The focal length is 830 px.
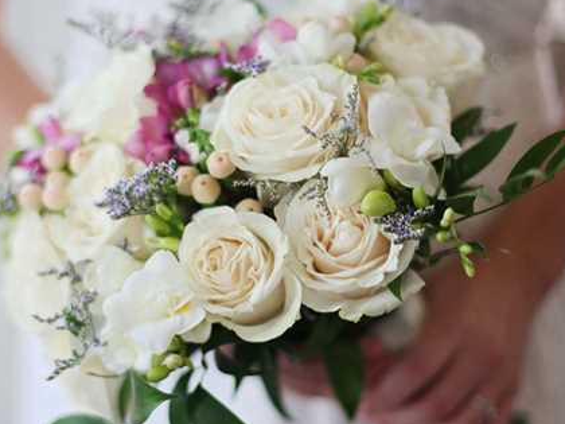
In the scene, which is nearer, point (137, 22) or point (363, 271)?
point (363, 271)

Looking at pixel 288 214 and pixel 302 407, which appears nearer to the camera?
pixel 288 214

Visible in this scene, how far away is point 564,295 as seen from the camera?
1.03m

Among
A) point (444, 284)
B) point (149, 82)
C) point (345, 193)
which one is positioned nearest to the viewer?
point (345, 193)

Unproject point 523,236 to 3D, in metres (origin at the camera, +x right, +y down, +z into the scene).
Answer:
(0.21, 0.02, 0.76)

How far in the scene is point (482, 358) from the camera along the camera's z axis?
0.72 meters

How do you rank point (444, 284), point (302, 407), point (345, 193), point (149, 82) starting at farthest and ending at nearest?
point (302, 407), point (444, 284), point (149, 82), point (345, 193)

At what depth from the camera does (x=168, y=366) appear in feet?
1.52

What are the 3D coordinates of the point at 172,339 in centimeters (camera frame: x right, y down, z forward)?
(-6, 7, 46)

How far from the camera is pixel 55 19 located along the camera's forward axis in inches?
54.4

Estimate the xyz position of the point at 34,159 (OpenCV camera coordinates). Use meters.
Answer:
(-0.17, -0.04, 0.57)

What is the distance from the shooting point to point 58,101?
24.4 inches

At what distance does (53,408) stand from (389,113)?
581 mm

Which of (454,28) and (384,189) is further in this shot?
(454,28)

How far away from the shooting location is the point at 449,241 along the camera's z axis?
0.49 meters

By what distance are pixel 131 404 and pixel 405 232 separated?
21 centimetres

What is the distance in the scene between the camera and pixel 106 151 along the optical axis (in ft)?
1.72

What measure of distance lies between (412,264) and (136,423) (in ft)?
0.66

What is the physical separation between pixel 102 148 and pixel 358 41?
0.61 feet

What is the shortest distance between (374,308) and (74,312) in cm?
18

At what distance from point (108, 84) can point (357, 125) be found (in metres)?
0.19

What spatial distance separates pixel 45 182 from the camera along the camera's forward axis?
0.56 meters

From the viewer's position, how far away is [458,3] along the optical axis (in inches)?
34.4
